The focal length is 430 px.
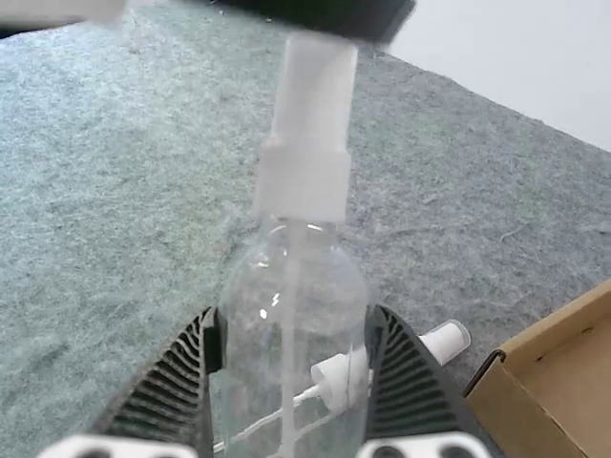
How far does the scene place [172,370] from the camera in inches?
3.84

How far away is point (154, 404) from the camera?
0.088 metres

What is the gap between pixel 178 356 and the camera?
0.336ft

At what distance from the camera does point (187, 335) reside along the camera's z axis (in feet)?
0.361

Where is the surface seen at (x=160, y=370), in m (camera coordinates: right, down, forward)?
(-0.034, 0.032, 0.097)

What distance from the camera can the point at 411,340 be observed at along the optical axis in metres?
0.109

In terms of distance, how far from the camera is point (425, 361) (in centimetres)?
10.0

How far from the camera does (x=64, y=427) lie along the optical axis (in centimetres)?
22.4

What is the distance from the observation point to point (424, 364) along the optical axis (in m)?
0.100

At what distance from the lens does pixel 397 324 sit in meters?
0.115
